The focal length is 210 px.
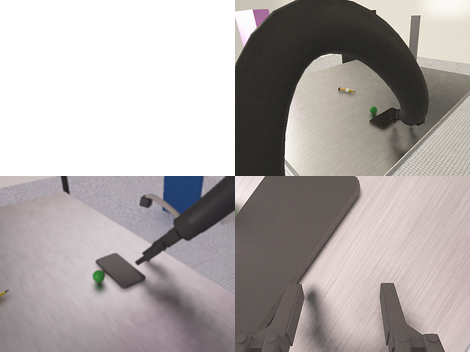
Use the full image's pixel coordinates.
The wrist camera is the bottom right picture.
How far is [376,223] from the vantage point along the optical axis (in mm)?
159

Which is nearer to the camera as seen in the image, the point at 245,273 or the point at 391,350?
the point at 391,350

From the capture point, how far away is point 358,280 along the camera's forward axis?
155 mm

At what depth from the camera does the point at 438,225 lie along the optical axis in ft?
0.501

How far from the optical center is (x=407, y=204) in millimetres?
158

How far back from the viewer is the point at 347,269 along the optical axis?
15.7cm

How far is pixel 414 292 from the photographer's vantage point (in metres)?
0.148

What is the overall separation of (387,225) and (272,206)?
0.091 m

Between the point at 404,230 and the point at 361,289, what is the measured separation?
53 millimetres

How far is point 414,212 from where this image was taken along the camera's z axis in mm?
157

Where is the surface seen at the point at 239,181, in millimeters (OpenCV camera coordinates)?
(-98, -72, 182)

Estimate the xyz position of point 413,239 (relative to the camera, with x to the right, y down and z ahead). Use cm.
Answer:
(4.4, -1.8, 15.4)

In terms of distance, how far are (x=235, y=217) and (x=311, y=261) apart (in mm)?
72

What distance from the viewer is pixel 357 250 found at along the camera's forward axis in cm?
15.8

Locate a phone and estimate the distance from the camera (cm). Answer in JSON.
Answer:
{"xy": [282, 239], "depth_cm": 15.9}

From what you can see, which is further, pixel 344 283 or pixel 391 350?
pixel 344 283

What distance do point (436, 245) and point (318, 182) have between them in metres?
0.101
